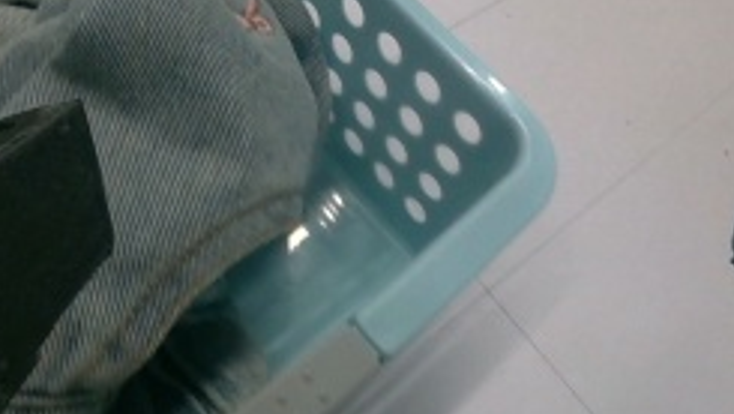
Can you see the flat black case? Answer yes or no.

No

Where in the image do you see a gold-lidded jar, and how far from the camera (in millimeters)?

Can't see any gold-lidded jar

